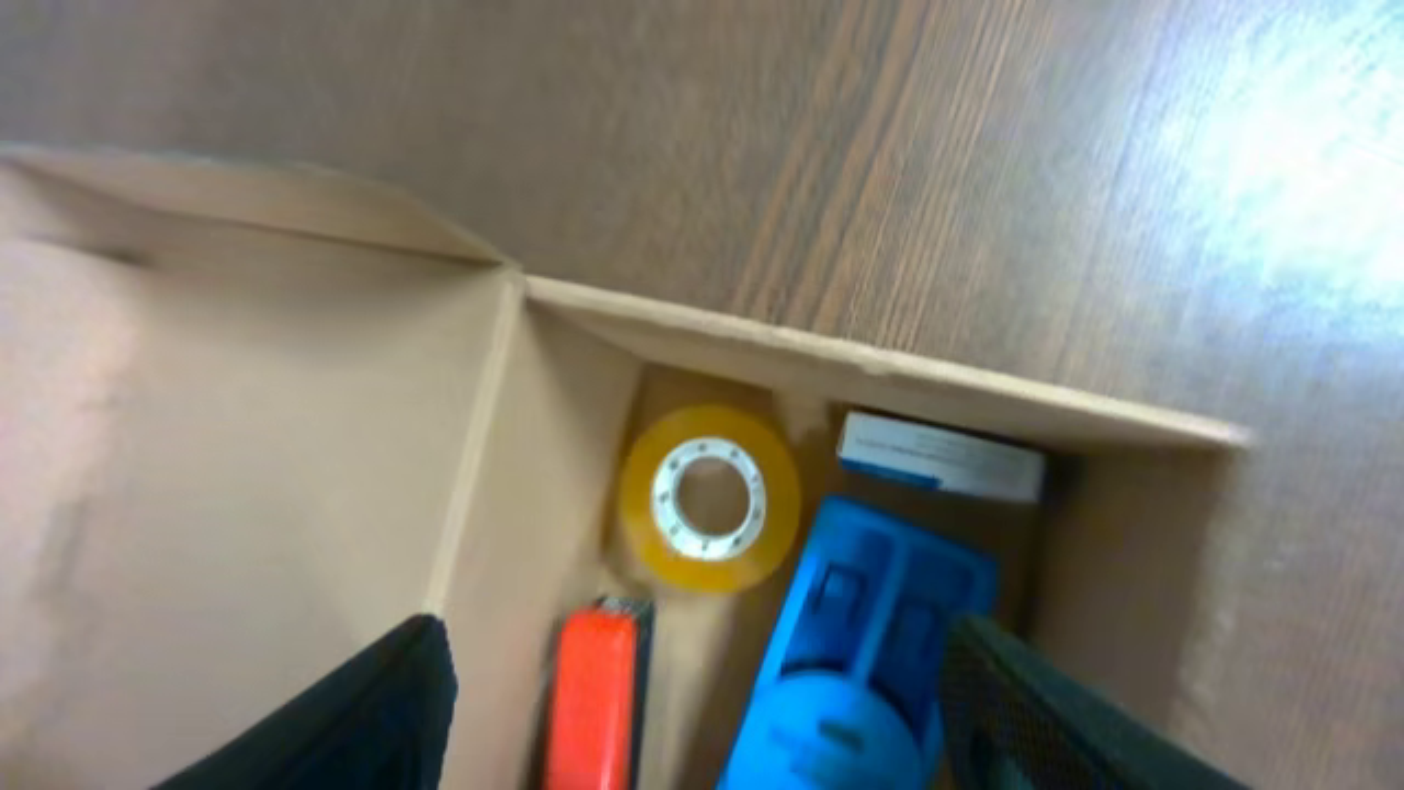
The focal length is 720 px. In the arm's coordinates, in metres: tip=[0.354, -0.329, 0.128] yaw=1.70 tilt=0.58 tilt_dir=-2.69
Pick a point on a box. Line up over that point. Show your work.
Box: at (323, 409)
Going straight down, the gripper lands at: (780, 547)
Error right in the picture ≈ -0.096 m
Error up in the picture ≈ 0.036 m
Picture right, in the arm's axes = (cos(yaw), sin(yaw)) = (cos(1.70), sin(1.70)) = (-0.129, 0.992)
Picture up, in the arm's axes = (-sin(yaw), cos(yaw)) = (-0.992, -0.129)
Move = error right × picture right + error up × picture up = -0.096 × (-0.129, 0.992) + 0.036 × (-0.992, -0.129) = (-0.023, -0.100) m
Goal = tip + move = (0.354, -0.329) + (-0.023, -0.100) = (0.331, -0.429) m
Distance to move = √((-0.023)² + (-0.100)²) = 0.103 m
Lined up before the move (within 0.02 m)? 0.103 ≥ 0.02, so no
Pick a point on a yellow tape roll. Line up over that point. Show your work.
Yellow tape roll: at (698, 560)
Going straight down, the gripper lands at: (780, 547)
Error right in the picture ≈ -0.025 m
Error up in the picture ≈ -0.005 m
Picture right, in the arm's axes = (cos(yaw), sin(yaw)) = (cos(1.70), sin(1.70)) = (-0.129, 0.992)
Picture up, in the arm's axes = (-sin(yaw), cos(yaw)) = (-0.992, -0.129)
Move = error right × picture right + error up × picture up = -0.025 × (-0.129, 0.992) + (-0.005) × (-0.992, -0.129) = (0.008, -0.024) m
Goal = tip + move = (0.354, -0.329) + (0.008, -0.024) = (0.362, -0.353) m
Distance to move = √(0.008² + (-0.024)²) = 0.025 m
Lined up before the move (within 0.02 m)? 0.025 ≥ 0.02, so no
